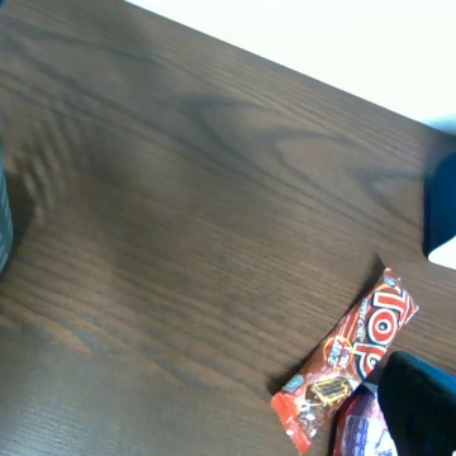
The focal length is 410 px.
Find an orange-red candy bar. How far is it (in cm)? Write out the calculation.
Position in the image: (350, 352)
Opposite edges: (285, 428), (402, 285)
Apparent span = sqrt((402 - 285)^2 + (428 - 285)^2) = 185 px
True span: about 16.5 cm
Distance from the camera = focal length * true span / apparent span = 410 * 16.5 / 185 = 36.6 cm
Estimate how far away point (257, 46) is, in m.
0.44
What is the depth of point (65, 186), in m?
0.36
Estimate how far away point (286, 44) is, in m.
0.43
